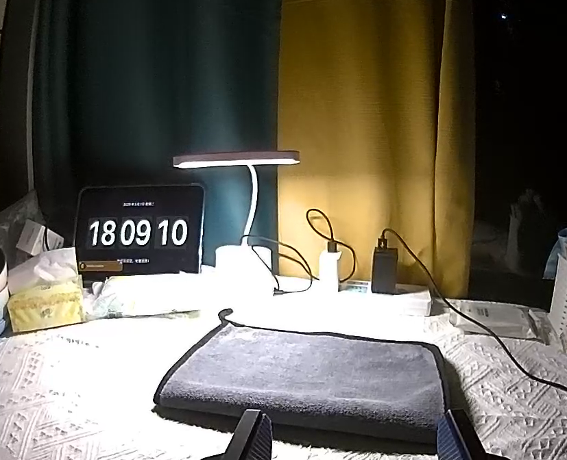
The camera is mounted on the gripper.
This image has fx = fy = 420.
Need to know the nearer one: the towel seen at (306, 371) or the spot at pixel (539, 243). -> The towel seen at (306, 371).
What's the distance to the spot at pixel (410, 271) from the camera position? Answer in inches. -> 26.7 inches.
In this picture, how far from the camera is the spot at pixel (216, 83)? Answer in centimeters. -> 69.2 centimeters.
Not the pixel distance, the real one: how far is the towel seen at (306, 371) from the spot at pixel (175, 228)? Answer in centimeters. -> 39.6 centimeters.
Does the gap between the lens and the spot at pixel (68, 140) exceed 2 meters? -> Nope.
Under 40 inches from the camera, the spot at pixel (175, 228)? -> Yep.
